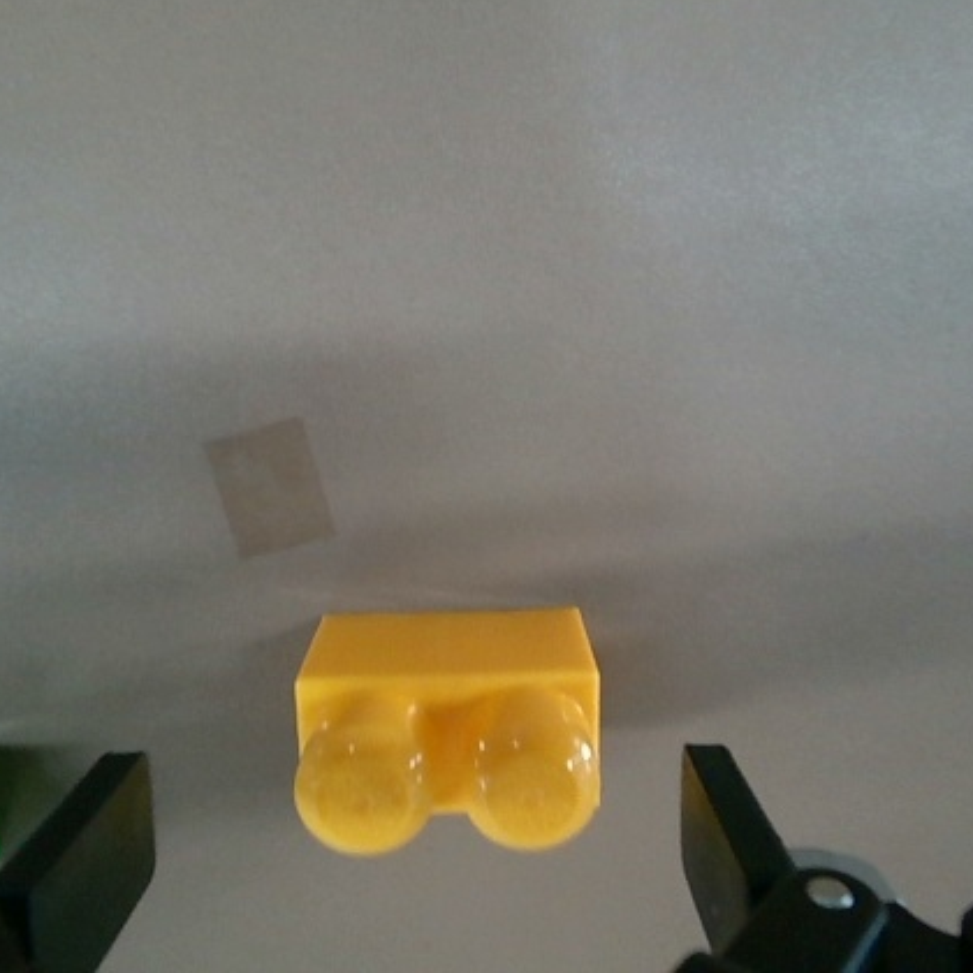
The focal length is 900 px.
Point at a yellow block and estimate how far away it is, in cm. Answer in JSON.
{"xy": [462, 712], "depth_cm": 18.3}
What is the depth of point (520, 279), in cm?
20.7
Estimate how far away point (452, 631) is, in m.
0.206
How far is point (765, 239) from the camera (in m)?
0.207
